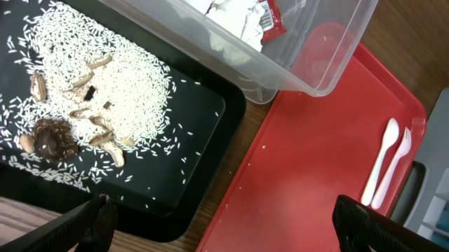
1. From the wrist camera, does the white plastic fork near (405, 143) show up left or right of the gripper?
Right.
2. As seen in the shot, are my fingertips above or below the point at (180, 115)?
Below.
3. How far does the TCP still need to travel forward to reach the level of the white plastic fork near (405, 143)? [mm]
276 mm.
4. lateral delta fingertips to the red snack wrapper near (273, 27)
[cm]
Right: 6.2 cm.
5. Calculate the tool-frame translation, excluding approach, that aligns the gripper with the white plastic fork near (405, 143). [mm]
Right: 321 mm, then down: 131 mm.
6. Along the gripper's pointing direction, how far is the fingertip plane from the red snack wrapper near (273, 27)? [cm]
24.3 cm.
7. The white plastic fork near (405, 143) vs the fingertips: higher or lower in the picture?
Higher.
